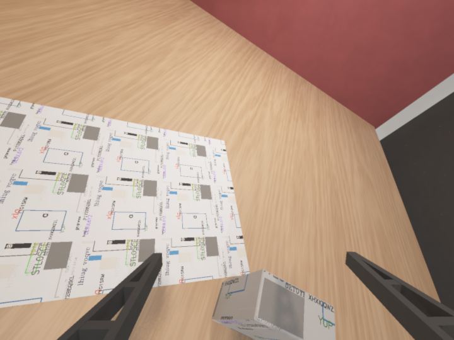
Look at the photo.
Which is nearer to the fingers' tips: the box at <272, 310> or the sheet of paper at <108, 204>?
the box
Relative to my fingertips, how far to the side is the surface at <219, 304>?
left: 0.8 inches
How far ahead of the fingertips is the surface at <259, 296>, measured along the gripper's pointing direction?
1.4 inches
How far would my fingertips travel in a straight line to get to the surface at <363, 237>?
14.4 inches
How far should you strafe to line up with the surface at <259, 296>?
right: 0.4 inches
would 2 inches of forward travel leave the gripper short of the surface at <219, 304>
Answer yes or no.
yes
